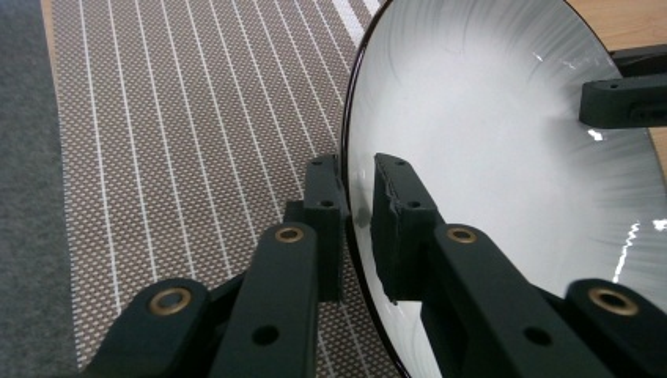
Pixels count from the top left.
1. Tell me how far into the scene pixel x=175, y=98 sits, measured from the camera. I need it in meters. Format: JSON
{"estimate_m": 0.160}
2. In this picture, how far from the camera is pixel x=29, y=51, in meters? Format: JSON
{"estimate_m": 0.837}
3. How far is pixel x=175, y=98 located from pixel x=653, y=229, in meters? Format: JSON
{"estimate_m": 0.232}
